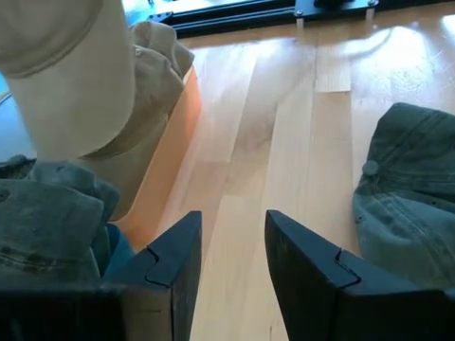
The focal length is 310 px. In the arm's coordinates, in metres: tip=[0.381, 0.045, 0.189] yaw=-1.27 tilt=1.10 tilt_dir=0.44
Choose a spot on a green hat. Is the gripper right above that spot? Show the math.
Green hat: pixel (431, 208)
Going straight down, the gripper lands: below the image
Gap right in the image ≈ 0.137 m
Gap up in the image ≈ 0.083 m
Image right, in the arm's axes = (cos(yaw), sin(yaw)) = (cos(-1.27), sin(-1.27)) = (0.296, -0.955)
Image up, in the arm's axes = (-sin(yaw), cos(yaw)) = (0.955, 0.296)
Move = gap right × image right + gap up × image up = 0.137 × (0.296, -0.955) + 0.083 × (0.955, 0.296) = (0.120, -0.106) m
Target = tip + move = (0.381, 0.045) + (0.120, -0.106) = (0.501, -0.061) m
Length of the move = √(0.120² + (-0.106)²) = 0.160 m
Lined up (within 0.02 m)? 0.160 ≥ 0.02, so no
